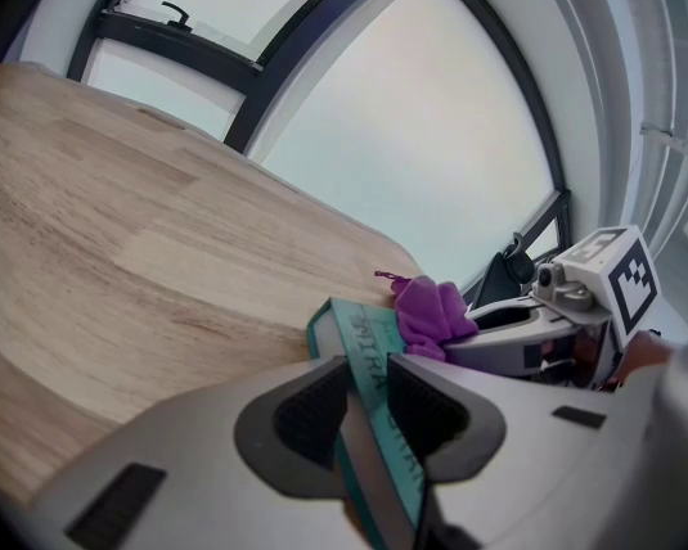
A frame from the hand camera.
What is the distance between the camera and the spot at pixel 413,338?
5.4in

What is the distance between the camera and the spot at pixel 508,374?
4.0in

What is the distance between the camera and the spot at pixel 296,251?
8.2in

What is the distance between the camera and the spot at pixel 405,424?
3.5in

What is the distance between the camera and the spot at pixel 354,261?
11.1in

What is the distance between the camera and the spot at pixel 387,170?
27.8in

